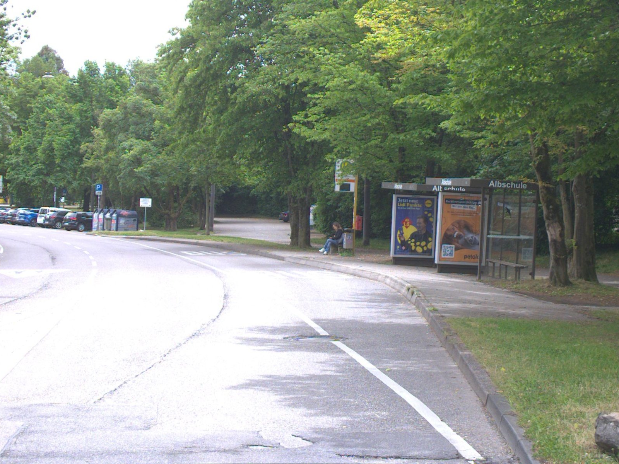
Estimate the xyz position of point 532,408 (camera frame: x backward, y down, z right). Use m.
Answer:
(-9.54, 1.26, 1.60)

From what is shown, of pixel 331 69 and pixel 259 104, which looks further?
pixel 259 104

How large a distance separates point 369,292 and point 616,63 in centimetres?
1079

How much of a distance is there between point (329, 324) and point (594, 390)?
28.6 feet

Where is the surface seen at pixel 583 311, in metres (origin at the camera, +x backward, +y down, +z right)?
(-22.94, 1.36, 4.72)

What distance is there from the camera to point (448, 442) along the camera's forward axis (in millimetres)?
9096

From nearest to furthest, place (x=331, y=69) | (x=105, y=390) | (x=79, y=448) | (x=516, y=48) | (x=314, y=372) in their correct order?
(x=79, y=448) < (x=105, y=390) < (x=314, y=372) < (x=516, y=48) < (x=331, y=69)

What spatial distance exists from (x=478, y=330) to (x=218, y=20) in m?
38.5

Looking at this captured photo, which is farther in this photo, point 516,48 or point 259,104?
point 259,104

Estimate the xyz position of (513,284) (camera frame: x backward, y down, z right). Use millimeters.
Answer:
(-29292, 1152, 4500)

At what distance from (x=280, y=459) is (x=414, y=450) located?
92 cm

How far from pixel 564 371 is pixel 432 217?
27.6 m

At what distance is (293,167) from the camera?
56949 mm

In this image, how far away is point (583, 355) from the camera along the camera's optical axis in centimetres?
1385

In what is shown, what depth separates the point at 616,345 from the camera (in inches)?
618

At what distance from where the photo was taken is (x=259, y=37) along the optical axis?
52861mm

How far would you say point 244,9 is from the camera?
5661 centimetres

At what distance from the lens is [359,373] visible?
12958mm

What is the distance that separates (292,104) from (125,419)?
144ft

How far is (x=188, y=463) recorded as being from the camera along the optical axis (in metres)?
8.04

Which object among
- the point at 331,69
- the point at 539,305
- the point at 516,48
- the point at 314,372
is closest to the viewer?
the point at 314,372

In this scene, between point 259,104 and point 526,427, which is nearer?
point 526,427

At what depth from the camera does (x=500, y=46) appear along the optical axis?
61.9 feet
